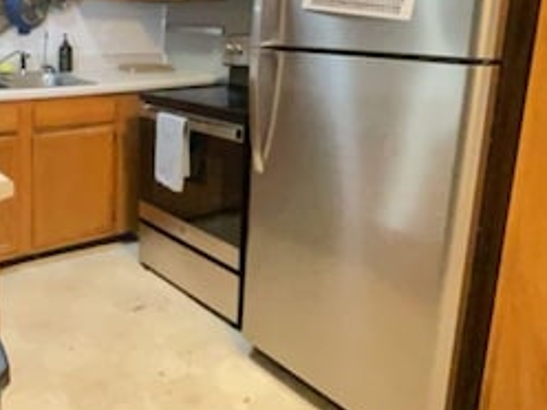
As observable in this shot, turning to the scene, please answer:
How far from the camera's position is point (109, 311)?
8.32ft

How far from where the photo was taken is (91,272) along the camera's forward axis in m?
2.87

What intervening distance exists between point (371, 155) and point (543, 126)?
42 centimetres

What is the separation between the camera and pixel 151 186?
2.84 meters

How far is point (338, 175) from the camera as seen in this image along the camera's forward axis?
1.90 meters

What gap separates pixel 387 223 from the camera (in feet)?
5.95

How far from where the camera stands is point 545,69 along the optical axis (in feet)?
5.41

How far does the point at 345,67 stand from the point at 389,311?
0.73 m

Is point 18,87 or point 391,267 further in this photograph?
point 18,87

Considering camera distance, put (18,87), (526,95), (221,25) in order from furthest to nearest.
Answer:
(221,25)
(18,87)
(526,95)

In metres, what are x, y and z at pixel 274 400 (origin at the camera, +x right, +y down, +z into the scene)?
(-0.02, 0.66, 2.17)

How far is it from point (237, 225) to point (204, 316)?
0.50m

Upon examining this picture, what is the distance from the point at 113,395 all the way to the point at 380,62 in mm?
1401

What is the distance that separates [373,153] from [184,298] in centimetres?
132

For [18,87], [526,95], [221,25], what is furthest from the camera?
[221,25]

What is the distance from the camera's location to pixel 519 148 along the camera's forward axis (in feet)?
5.70

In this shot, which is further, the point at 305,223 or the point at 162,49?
the point at 162,49

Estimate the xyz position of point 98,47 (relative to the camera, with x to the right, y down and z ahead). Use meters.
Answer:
(-1.10, -0.99, 3.42)

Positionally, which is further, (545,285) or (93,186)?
(93,186)

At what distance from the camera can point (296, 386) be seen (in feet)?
7.42

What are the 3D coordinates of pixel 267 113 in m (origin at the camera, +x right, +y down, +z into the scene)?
(-0.03, -0.32, 2.05)

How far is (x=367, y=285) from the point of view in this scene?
6.26 feet

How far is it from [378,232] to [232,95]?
1207mm
